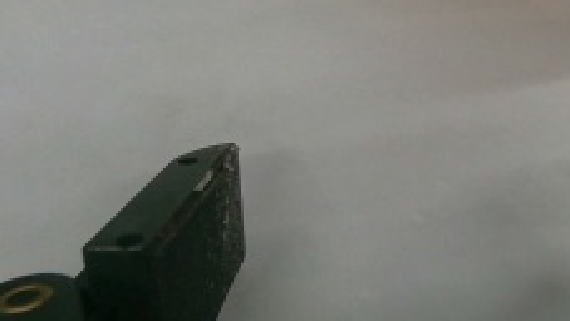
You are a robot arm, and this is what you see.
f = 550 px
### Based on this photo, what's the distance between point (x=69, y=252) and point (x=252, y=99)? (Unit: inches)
Just about 2.0 inches.

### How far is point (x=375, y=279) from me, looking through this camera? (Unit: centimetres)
Depth: 10.8 centimetres.

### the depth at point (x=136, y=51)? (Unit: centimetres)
Its depth is about 13.7 centimetres.

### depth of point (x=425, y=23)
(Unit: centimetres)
It's 13.2 centimetres away.

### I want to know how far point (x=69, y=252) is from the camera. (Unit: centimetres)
11.9 centimetres.

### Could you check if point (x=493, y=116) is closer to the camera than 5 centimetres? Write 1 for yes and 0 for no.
0

